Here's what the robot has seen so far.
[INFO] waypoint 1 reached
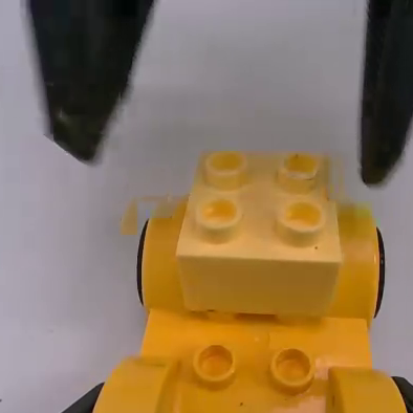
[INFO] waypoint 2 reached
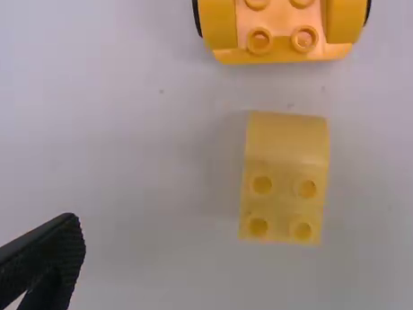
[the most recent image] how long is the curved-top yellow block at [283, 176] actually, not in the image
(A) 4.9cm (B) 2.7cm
A
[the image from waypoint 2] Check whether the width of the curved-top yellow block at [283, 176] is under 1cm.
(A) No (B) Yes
A
